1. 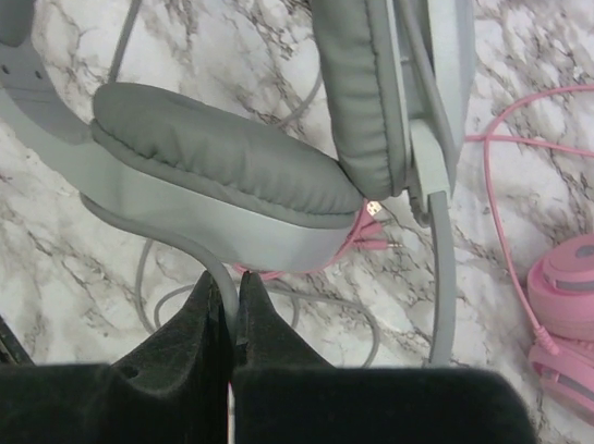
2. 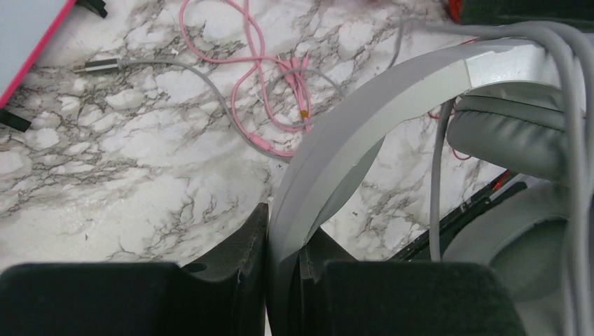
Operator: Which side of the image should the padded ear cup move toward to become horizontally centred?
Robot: left
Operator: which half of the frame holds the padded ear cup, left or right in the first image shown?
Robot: left
